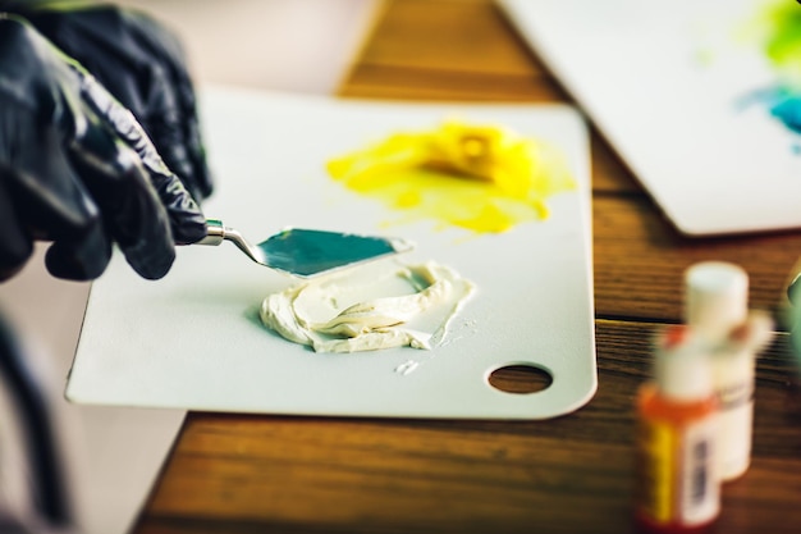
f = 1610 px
- What's your best estimate of how long the yellow paint blob @ (459, 176) is? [mm]
= 132
- Quick one: is the white bottle cap @ (715, 299) under 9 millimetres wide?
= no
- how long is the paint bottle @ (728, 359)
[mm]
= 77
- How long is the swirled white cream @ (370, 307)? [mm]
= 95
- Hey, which is nearer the camera, the white bottle cap @ (715, 299) or the metal palette knife blade @ (307, 247)?
= white bottle cap
